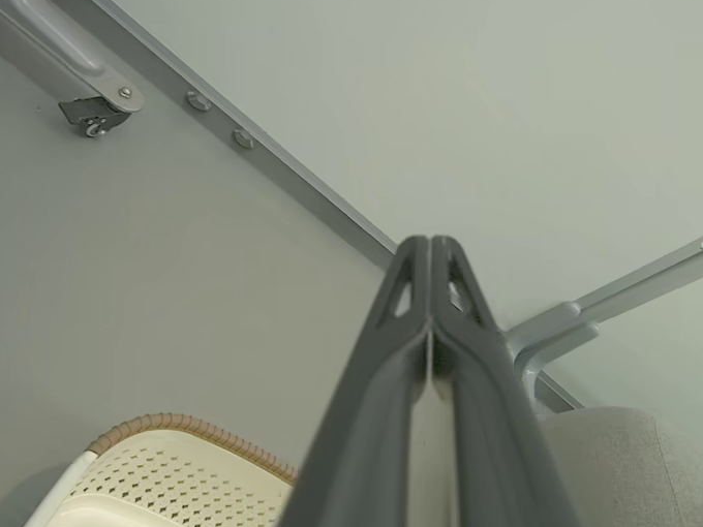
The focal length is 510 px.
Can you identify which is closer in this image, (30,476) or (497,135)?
(30,476)

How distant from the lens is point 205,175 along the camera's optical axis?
72.6 centimetres

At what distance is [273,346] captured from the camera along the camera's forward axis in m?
0.666

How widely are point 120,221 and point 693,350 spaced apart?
930 millimetres

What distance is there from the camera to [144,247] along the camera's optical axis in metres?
0.612

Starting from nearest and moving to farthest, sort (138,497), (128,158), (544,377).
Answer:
(138,497), (128,158), (544,377)

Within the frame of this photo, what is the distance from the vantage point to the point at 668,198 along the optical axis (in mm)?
675

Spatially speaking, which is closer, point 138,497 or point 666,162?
point 138,497

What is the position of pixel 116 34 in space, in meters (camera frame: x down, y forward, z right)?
(-0.311, 0.703, -0.318)

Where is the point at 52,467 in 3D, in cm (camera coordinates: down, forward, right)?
(16.9, 45.9, -24.7)

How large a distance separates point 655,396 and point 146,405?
35.87 inches

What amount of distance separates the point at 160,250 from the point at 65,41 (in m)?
0.248

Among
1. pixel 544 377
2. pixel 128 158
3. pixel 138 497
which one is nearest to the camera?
pixel 138 497

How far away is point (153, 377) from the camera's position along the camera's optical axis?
1.800ft

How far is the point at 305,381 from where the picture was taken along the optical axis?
0.671 meters

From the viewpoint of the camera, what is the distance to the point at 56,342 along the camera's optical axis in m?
0.506

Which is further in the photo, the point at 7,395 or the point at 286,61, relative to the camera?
the point at 286,61

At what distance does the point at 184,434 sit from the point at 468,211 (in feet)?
1.682

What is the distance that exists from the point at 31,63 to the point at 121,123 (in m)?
0.110

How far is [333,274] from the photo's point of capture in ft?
2.634

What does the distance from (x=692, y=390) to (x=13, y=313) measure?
1069 mm

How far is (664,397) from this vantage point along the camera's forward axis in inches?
37.36

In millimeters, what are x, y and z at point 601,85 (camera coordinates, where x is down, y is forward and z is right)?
(-223, 590, 312)
